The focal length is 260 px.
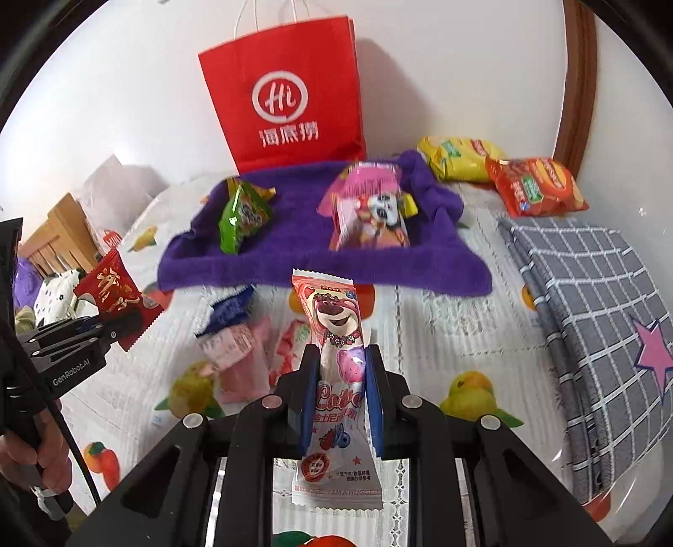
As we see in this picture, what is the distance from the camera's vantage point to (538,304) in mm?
206

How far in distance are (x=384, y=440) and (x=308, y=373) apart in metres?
0.038

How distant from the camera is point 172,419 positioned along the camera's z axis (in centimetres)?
17.8

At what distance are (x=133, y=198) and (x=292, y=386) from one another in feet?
2.180

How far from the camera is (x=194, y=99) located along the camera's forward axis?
14.49 inches

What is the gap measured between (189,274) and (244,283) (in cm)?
7.5

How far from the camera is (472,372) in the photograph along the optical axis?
7.35 inches

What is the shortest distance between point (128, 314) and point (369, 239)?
24.1 centimetres

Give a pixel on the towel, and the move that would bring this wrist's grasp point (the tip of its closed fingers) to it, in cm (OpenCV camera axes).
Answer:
[295, 261], offset (-4.6, -6.0, 11.3)

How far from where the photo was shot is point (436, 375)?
19.1 centimetres

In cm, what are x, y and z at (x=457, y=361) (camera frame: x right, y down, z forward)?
(9.7, 6.3, 19.6)

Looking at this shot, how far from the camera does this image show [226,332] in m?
0.194

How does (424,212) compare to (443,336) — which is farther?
(424,212)

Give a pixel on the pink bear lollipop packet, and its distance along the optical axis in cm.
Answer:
(337,366), 10.4 cm

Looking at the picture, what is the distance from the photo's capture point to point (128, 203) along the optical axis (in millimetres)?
444

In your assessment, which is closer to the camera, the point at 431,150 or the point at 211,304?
the point at 211,304

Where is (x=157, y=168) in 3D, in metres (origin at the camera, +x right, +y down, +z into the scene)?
(-0.471, -0.301, 0.485)

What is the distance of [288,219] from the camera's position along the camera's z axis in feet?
1.101
